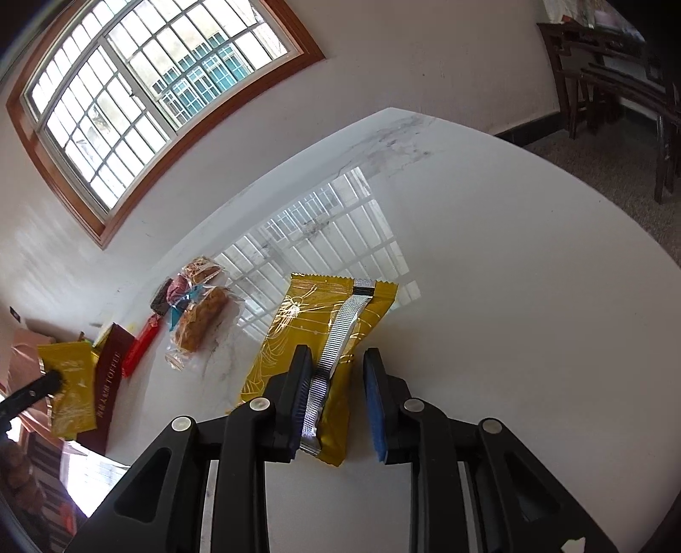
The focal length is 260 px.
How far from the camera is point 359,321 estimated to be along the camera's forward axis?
0.388 ft

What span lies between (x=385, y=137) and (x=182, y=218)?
3.735ft

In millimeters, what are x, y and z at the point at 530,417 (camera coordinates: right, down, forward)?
(78, 52, 76)

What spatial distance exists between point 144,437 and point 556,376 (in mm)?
332

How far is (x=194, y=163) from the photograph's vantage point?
95.2cm

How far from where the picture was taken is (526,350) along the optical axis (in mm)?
94

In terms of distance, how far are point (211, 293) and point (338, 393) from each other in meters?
0.186

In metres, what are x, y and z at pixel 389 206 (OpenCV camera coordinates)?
(0.043, -0.072, 0.216)

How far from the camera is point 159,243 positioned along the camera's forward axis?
1.144m

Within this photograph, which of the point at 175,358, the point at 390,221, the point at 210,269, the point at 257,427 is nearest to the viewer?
the point at 257,427

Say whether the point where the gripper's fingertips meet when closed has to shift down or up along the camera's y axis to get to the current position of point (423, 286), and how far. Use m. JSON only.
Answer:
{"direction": "up", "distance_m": 0.038}

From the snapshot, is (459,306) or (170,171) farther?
(170,171)

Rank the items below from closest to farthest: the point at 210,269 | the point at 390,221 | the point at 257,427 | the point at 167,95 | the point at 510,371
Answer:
the point at 257,427
the point at 510,371
the point at 390,221
the point at 210,269
the point at 167,95

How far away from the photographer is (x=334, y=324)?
127mm

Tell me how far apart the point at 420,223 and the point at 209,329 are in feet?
0.696

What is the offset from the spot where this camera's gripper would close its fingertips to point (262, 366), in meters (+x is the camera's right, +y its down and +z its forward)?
(-0.044, 0.006, 0.008)

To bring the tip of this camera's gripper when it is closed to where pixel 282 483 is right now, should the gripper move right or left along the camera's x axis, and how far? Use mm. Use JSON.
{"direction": "left", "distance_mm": 31}

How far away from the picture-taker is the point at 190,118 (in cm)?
92.6

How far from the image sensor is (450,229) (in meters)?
0.163

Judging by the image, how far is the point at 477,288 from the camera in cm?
12.7

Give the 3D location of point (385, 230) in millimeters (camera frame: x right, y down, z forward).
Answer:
(36, -45, 197)

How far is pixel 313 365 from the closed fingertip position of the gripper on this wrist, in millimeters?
20

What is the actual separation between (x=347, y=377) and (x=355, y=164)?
0.289 metres

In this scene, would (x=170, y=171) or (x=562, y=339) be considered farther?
(x=170, y=171)

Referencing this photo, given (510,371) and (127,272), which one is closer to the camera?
(510,371)

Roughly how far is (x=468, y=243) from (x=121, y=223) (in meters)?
1.547

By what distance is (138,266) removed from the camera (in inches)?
46.70
